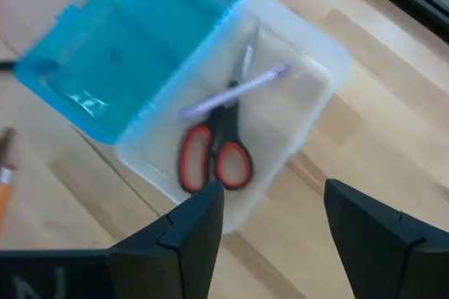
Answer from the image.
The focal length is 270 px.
- If I widen the canvas only on the side where the red-handled scissors lies relative to the gripper, do I extend the left or right edge?
A. left
B. right
- A
- When laying out callouts, which side of the red-handled scissors, left or right, is nearer the gripper?
A. left
B. right
- B
